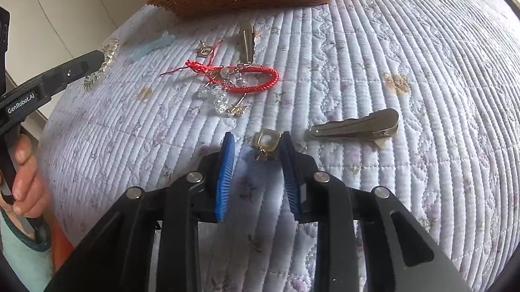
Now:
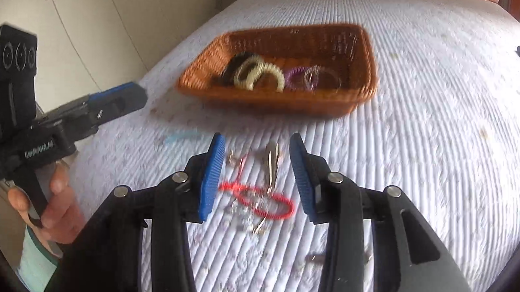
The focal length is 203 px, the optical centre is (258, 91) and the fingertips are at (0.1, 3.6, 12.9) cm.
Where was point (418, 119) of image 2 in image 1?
[402, 6]
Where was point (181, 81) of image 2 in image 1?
out of view
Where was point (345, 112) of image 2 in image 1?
out of view
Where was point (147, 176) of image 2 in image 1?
[112, 93]
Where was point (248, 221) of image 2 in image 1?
[221, 101]
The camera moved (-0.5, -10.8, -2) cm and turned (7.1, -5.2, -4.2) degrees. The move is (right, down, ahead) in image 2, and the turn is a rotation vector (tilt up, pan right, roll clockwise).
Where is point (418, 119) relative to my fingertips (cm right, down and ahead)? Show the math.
Match in image 1: (402, 6)
Lens distortion: too large to triangulate
Estimated depth: about 20.7 cm
Right of the camera: about 21.5 cm
Down from the camera: about 3.8 cm
Offset = (right, down, depth) - fingertips = (21.5, 3.8, 20.7) - (0.1, 3.6, 12.9) = (21.4, 0.2, 7.8) cm
Would the fingertips close on that exact spot? no
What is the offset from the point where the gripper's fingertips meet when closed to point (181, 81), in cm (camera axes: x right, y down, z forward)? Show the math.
Match in image 1: out of view, so can't triangulate
Estimated depth: about 30.6 cm
Right of the camera: about -12.1 cm
Down from the camera: about -1.6 cm
Offset = (right, down, depth) - fingertips = (-12.1, -1.6, 30.6) - (0.1, 3.6, 12.9) = (-12.2, -5.2, 17.7) cm
Would the fingertips close on that exact spot? no
